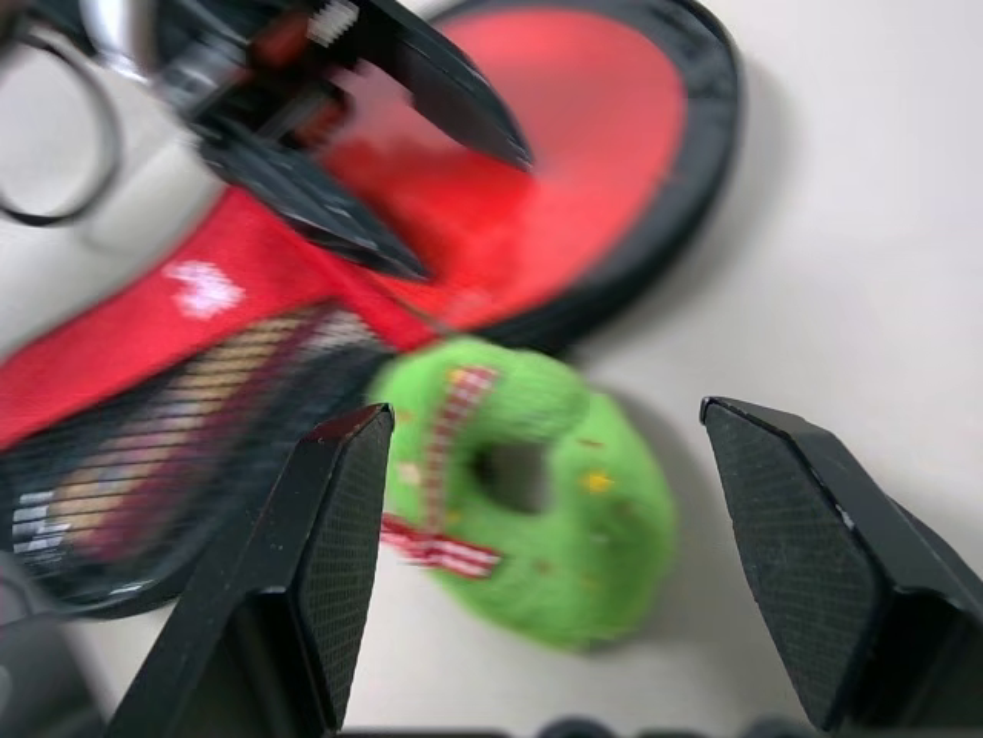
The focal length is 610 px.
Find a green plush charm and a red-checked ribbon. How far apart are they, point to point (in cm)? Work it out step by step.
Green plush charm: pixel (569, 575), depth ≈ 13.2 cm
Red-checked ribbon: pixel (424, 546), depth ≈ 14.3 cm
Difference across the image ≈ 3.3 cm
Depth difference = 14.3 - 13.2 = 1.1 cm
Total distance = √(difference across the image² + depth difference²) = √(3.3² + 1.1²) = 3.5 cm
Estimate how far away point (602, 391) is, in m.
0.173
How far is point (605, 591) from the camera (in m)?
0.130
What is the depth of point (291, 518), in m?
0.067
